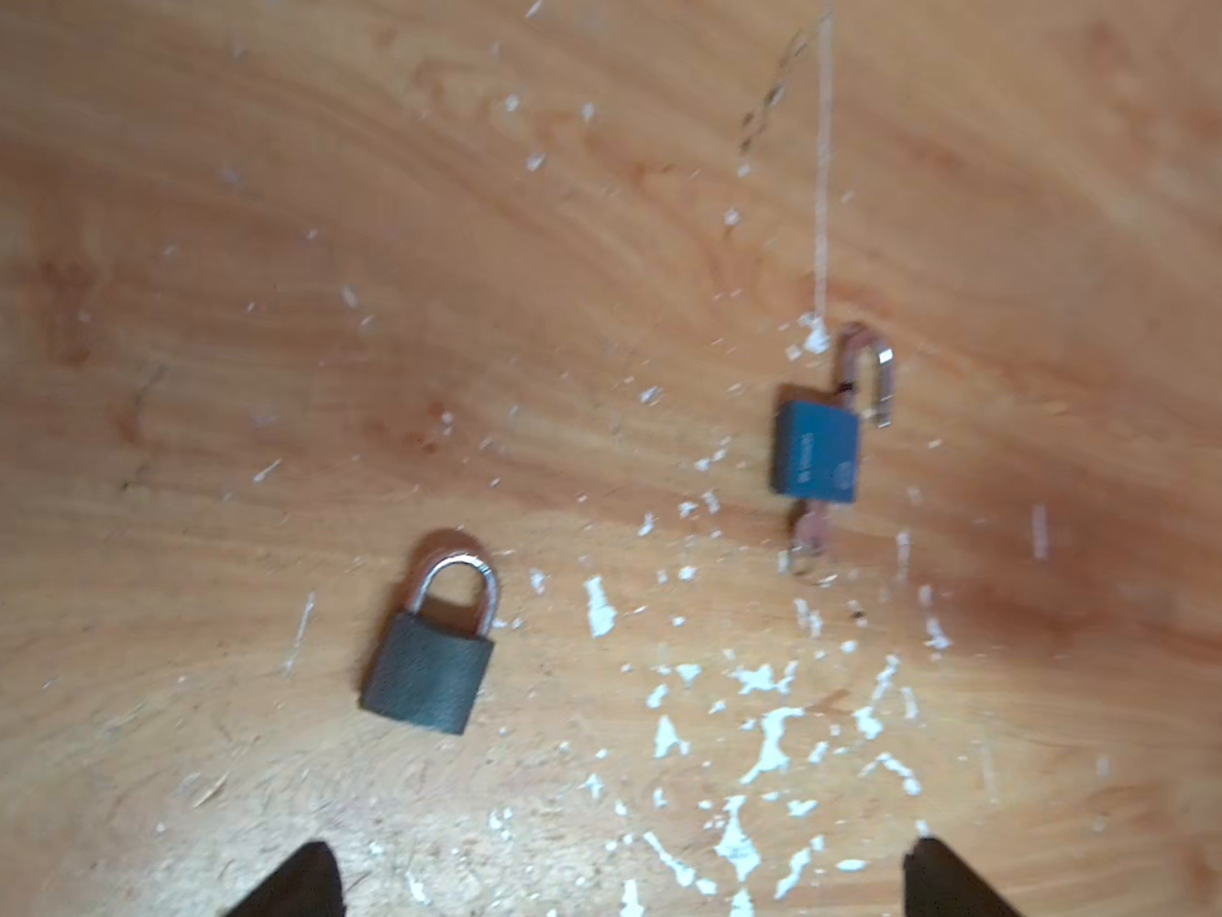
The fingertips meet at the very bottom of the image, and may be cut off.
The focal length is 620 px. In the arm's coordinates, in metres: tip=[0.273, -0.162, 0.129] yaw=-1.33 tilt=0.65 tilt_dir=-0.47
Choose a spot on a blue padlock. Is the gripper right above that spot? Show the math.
Blue padlock: at (814, 428)
Spot straight below the gripper: (457, 705)
Error right in the image ≈ 0.136 m
Error up in the image ≈ 0.086 m
Image right, in the arm's axes = (cos(yaw), sin(yaw)) = (cos(-1.33), sin(-1.33)) = (0.238, -0.971)
Image up, in the arm's axes = (-sin(yaw), cos(yaw)) = (0.971, 0.238)
Move = error right × image right + error up × image up = 0.136 × (0.238, -0.971) + 0.086 × (0.971, 0.238) = (0.116, -0.112) m
New position = tip + move = (0.273, -0.162) + (0.116, -0.112) = (0.389, -0.274) m
Length of the move = √(0.116² + (-0.112)²) = 0.161 m
Lined up (within 0.02 m)? 0.161 ≥ 0.02, so no
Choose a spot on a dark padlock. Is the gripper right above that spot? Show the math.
Dark padlock: at (429, 668)
Spot straight below the gripper: (457, 705)
Error right in the image ≈ -0.009 m
Error up in the image ≈ 0.011 m
Image right, in the arm's axes = (cos(yaw), sin(yaw)) = (cos(-1.33), sin(-1.33)) = (0.238, -0.971)
Image up, in the arm's axes = (-sin(yaw), cos(yaw)) = (0.971, 0.238)
Move = error right × image right + error up × image up = -0.009 × (0.238, -0.971) + 0.011 × (0.971, 0.238) = (0.009, 0.011) m
New position = tip + move = (0.273, -0.162) + (0.009, 0.011) = (0.282, -0.151) m
Length of the move = √(0.009² + 0.011²) = 0.014 m
Lined up (within 0.02 m)? 0.014 < 0.02, so yes
